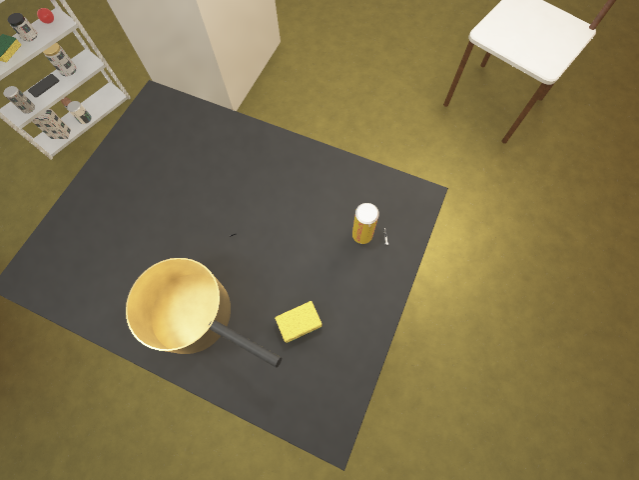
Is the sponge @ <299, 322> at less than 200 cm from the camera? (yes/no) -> Yes
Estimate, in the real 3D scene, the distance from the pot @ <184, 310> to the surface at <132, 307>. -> 12.2 cm
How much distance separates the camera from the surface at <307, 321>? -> 87.5 cm
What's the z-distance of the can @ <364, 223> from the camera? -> 86.0 cm
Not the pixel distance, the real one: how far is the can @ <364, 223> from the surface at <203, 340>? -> 43.4 cm
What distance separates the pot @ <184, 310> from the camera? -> 92.5 cm
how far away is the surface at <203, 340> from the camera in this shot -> 82.2 cm
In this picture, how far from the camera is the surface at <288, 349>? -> 89.1 cm
